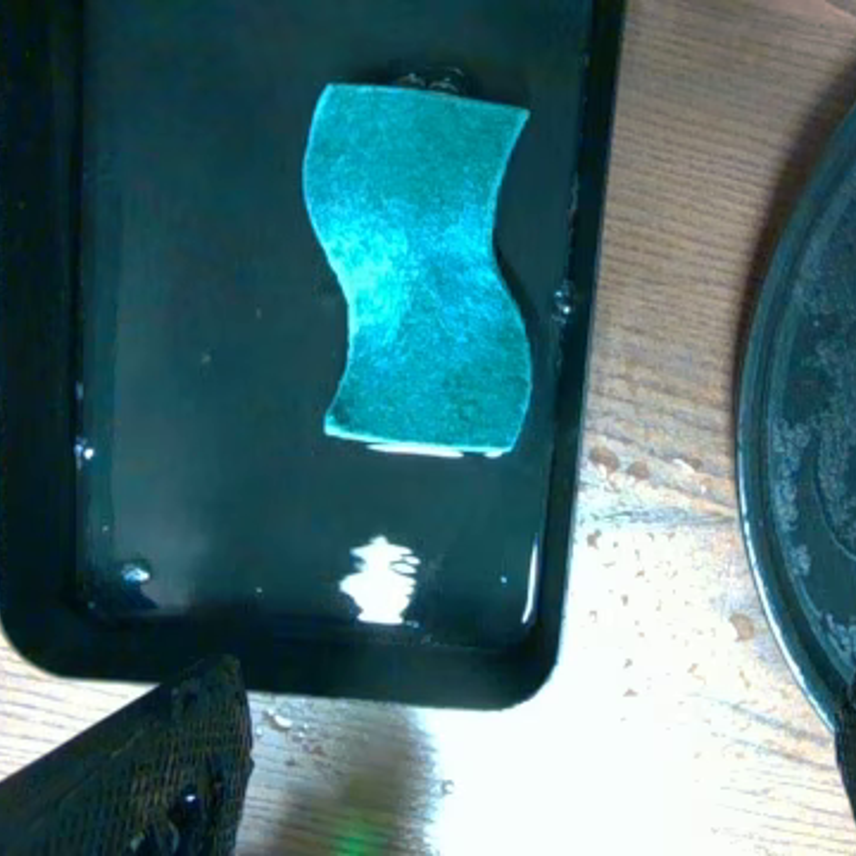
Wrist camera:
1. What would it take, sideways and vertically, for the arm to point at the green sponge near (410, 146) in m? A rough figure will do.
left 0.04 m, then up 0.05 m
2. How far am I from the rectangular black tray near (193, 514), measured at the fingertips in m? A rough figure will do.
approx. 0.23 m
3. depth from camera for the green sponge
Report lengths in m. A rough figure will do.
approx. 0.24 m
